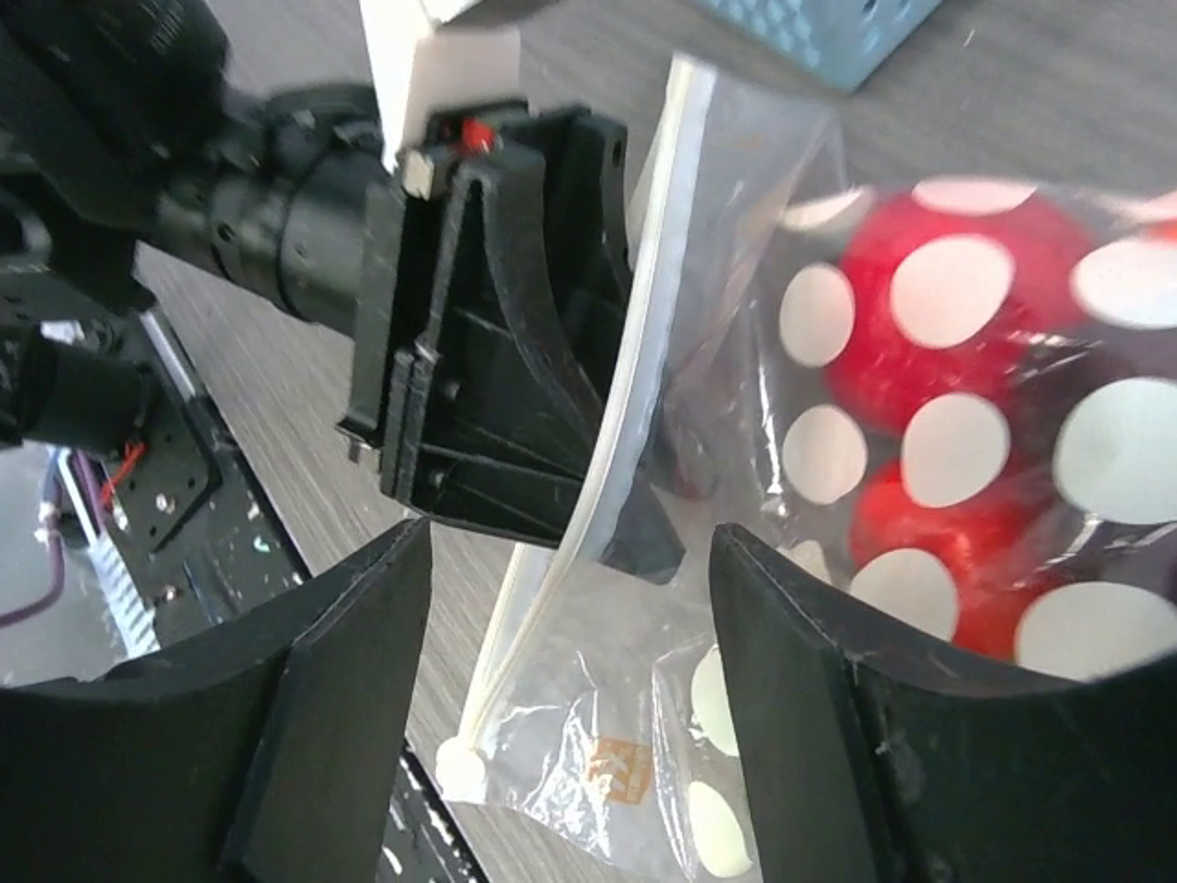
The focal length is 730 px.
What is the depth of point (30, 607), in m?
0.48
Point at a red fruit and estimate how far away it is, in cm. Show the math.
Pixel: (959, 293)
Opposite edges: (854, 297), (1066, 327)
Apparent span = √((1066 - 854)² + (327 - 297)²) = 214 px
Actual span ≈ 5.1 cm
Distance = focal length × actual span / apparent span = 730 × 5.1 / 214 = 17.4 cm
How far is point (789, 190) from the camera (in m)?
0.23
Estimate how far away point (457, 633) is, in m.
0.33
